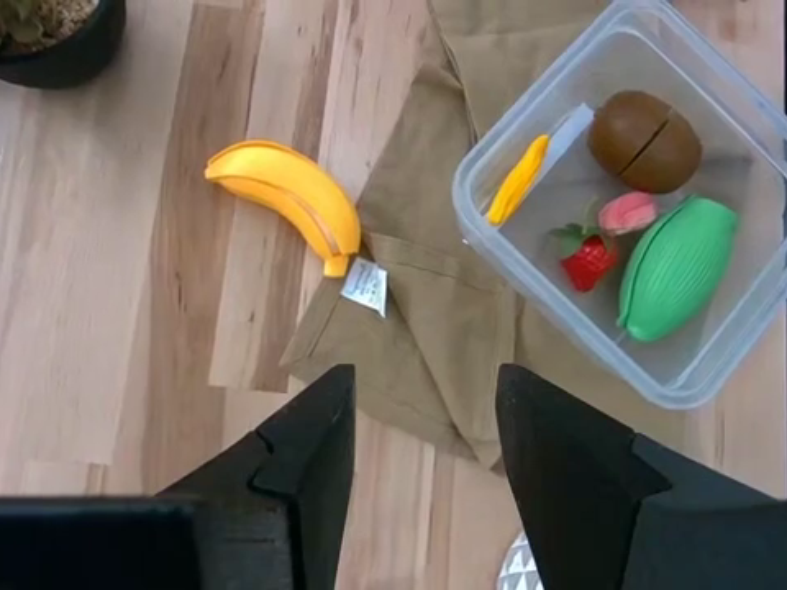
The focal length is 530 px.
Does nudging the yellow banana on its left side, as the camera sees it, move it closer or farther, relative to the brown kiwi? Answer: closer
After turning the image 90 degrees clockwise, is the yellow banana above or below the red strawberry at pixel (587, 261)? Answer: above
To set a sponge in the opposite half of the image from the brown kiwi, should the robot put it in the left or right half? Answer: left
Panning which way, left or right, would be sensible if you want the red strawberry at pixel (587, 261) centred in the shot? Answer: right
